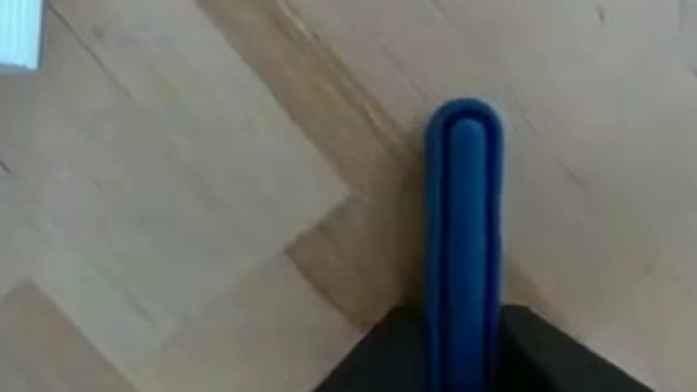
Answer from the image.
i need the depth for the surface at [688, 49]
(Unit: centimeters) Its depth is about 10.3 centimeters.
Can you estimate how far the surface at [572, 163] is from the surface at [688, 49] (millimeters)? It comes to 23 millimeters.
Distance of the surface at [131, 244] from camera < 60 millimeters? No
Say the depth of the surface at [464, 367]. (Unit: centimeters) Approximately 9.9 centimeters.
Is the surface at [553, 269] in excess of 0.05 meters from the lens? Yes
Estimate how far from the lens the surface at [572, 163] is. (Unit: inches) About 4.2 inches from the camera.
